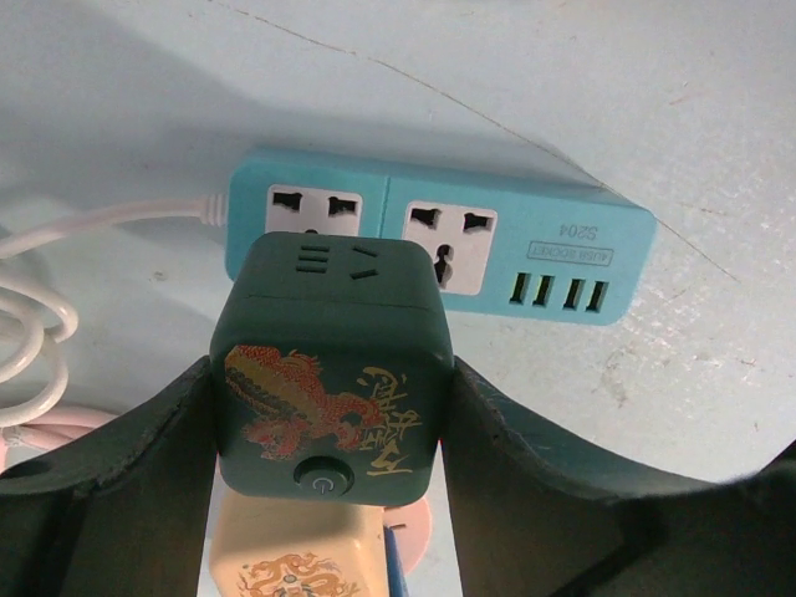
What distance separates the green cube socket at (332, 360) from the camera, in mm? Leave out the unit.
118

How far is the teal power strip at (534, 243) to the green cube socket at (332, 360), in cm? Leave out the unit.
11.3

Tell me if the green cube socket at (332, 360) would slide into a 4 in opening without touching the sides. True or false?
true

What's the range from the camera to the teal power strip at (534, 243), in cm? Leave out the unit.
19.7

